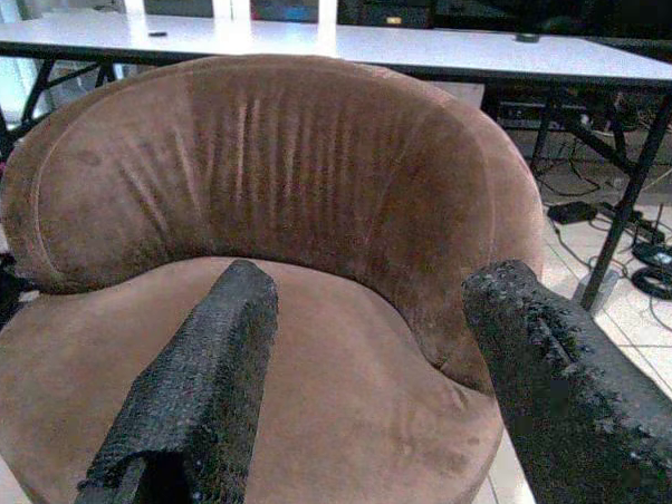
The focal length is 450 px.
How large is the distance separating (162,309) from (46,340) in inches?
6.51

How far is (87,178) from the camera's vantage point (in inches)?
29.33

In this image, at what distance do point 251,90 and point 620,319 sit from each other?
1262mm

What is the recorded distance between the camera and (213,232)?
886 mm

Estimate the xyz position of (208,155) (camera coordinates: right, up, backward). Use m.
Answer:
(-0.238, 0.179, -0.842)

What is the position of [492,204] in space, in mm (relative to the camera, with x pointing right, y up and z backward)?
(215, 65, -621)

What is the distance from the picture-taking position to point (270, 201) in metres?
0.852

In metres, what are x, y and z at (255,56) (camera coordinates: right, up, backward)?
(-0.158, 0.381, -0.881)

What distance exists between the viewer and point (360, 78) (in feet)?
2.700

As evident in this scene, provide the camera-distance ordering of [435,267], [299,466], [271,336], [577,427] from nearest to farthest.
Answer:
[577,427], [271,336], [299,466], [435,267]

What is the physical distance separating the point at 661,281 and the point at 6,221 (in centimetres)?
182.5

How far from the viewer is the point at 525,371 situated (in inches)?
2.99

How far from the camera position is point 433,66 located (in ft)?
3.072

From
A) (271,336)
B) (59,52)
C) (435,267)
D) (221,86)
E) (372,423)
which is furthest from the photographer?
(59,52)

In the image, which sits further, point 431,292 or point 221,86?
point 221,86

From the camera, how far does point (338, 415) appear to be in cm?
57.9

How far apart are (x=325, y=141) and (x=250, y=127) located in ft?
0.471

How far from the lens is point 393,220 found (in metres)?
0.762

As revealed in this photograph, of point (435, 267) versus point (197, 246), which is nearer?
point (435, 267)

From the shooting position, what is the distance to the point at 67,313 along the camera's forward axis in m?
0.726

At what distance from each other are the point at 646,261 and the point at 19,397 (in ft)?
6.100

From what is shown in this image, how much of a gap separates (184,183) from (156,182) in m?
0.049

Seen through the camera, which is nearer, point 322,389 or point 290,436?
point 290,436
